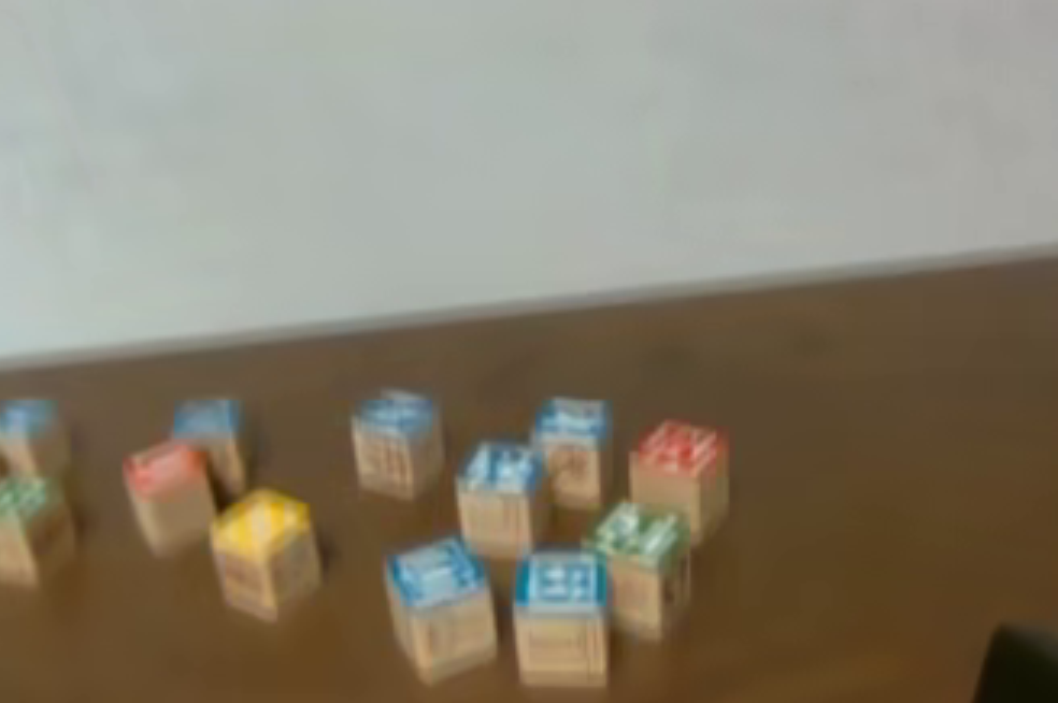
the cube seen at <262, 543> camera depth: 39.8 cm
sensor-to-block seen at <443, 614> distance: 35.5 cm
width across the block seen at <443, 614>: 3.3 cm
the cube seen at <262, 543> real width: 3.9 cm
